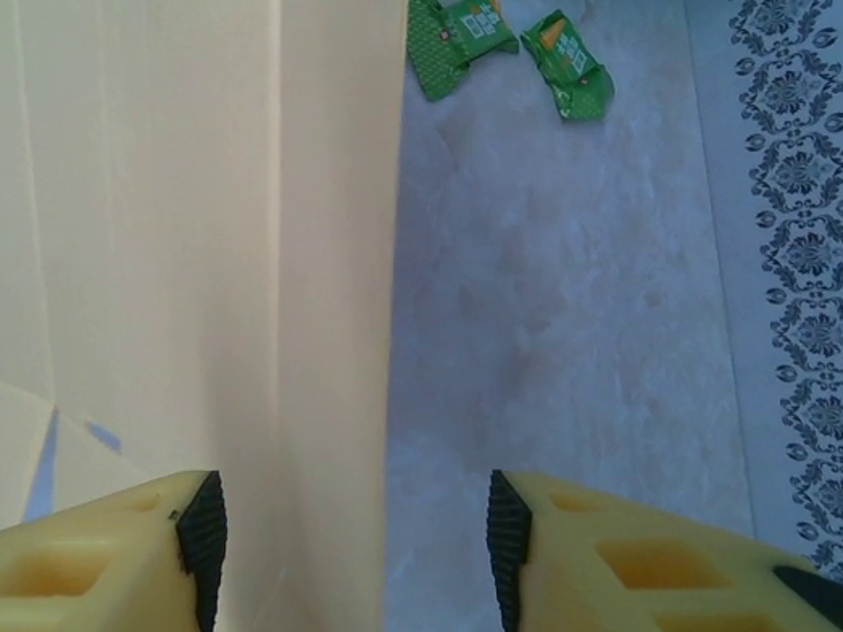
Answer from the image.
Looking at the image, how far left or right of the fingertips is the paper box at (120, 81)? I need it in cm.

5.3 centimetres to the left.

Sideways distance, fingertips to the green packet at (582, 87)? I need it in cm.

15.9 centimetres to the right.

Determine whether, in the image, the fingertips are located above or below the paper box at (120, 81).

Below.

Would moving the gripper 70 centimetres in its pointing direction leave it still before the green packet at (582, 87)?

Nope.

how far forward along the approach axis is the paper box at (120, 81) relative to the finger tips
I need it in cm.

About 7.7 centimetres.

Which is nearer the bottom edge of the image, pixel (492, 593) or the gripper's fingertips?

Pixel (492, 593).

